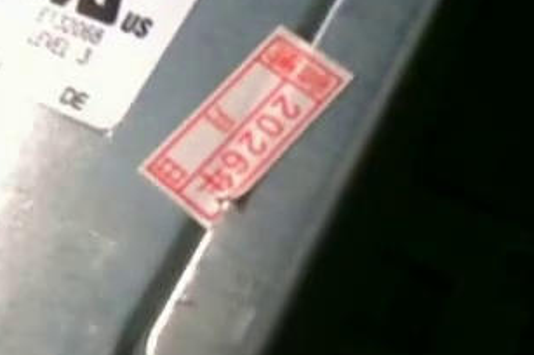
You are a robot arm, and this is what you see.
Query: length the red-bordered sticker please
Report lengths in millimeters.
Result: About 15 mm
